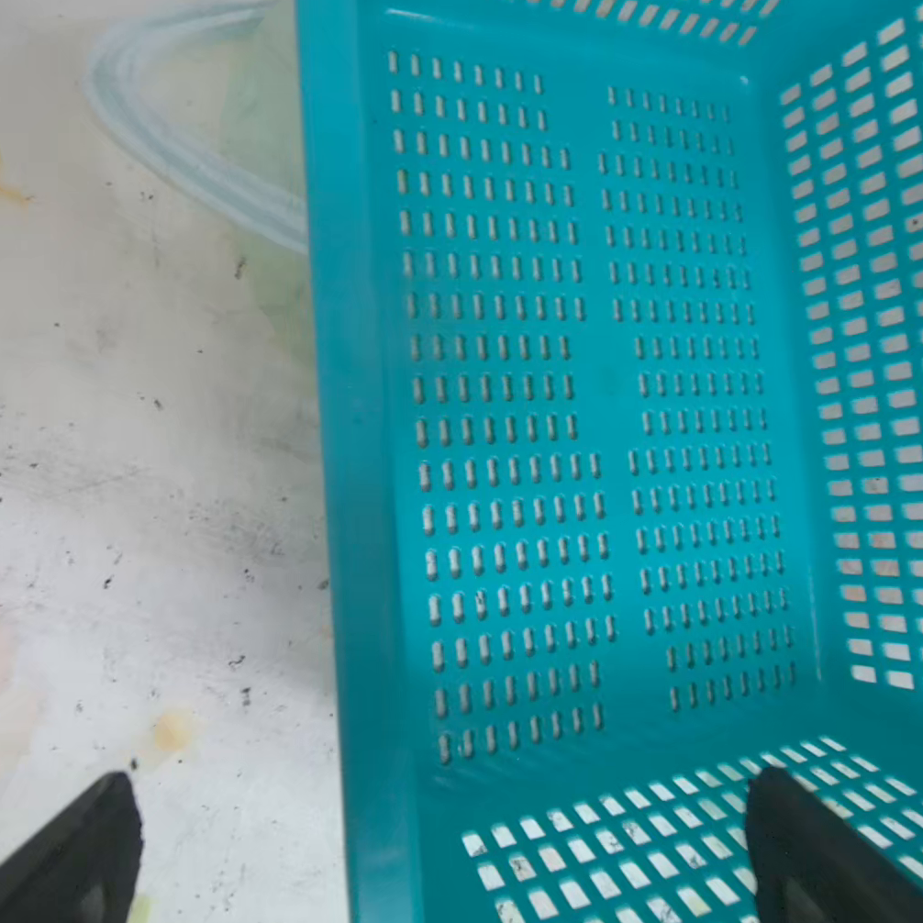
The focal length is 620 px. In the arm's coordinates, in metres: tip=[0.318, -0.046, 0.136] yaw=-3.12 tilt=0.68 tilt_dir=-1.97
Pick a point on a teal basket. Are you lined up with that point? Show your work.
Teal basket: at (580, 405)
Going straight down, the gripper lands at: (399, 762)
Offset right in the image ≈ 0.098 m
Offset up in the image ≈ 0.092 m
Image right, in the arm's axes = (cos(yaw), sin(yaw)) = (cos(-3.12), sin(-3.12)) = (-1.000, -0.022)
Image up, in the arm's axes = (-sin(yaw), cos(yaw)) = (0.022, -1.000)
Move = offset right * image right + offset up * image up = 0.098 * (-1.000, -0.022) + 0.092 * (0.022, -1.000) = (-0.096, -0.094) m
Goal = tip + move = (0.318, -0.046) + (-0.096, -0.094) = (0.222, -0.140) m
Length of the move = sqrt((-0.096)^2 + (-0.094)^2) = 0.134 m
Lined up (within 0.02 m)? 0.134 >= 0.02, so no
